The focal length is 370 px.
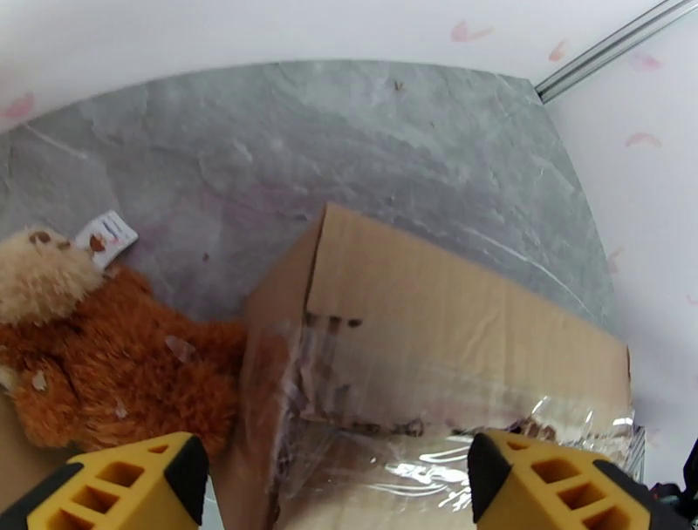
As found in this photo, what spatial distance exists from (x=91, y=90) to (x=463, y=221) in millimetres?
380

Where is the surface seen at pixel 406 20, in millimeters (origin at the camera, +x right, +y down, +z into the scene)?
(68, -259, 302)

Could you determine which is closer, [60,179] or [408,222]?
[60,179]

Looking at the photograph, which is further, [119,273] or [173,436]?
[119,273]

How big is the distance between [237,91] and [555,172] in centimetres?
46.1

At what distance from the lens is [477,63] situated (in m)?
0.43

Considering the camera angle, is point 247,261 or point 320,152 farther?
point 320,152

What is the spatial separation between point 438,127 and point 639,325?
21.72 inches

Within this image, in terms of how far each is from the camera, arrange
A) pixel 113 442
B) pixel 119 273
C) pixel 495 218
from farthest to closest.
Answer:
pixel 495 218 > pixel 119 273 > pixel 113 442

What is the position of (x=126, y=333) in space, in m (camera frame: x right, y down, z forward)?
(-0.100, 0.028, 0.148)

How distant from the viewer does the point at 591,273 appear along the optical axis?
1.524 feet

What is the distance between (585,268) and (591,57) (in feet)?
1.25

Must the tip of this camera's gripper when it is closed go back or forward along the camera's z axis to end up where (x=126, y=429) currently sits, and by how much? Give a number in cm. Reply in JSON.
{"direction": "forward", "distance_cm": 4.0}

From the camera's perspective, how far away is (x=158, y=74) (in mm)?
253

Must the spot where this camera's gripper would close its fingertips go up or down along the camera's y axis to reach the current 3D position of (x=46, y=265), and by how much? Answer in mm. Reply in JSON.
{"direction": "up", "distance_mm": 52}

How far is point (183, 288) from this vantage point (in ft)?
0.79

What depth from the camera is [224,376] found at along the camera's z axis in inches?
6.41

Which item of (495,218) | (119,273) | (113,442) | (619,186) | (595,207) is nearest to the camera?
(113,442)

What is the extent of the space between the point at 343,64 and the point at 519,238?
0.28m

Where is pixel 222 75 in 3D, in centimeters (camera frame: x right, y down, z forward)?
(-10.7, -18.0, 28.4)

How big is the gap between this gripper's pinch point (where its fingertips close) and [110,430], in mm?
116

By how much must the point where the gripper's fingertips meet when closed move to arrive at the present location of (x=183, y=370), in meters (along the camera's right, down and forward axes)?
(-0.075, -0.003, 0.064)

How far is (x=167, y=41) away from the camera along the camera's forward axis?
22.0cm

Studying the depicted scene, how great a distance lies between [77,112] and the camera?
0.22 meters

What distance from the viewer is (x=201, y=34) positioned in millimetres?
232

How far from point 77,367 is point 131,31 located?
0.23 metres

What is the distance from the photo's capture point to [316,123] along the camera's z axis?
12.31 inches
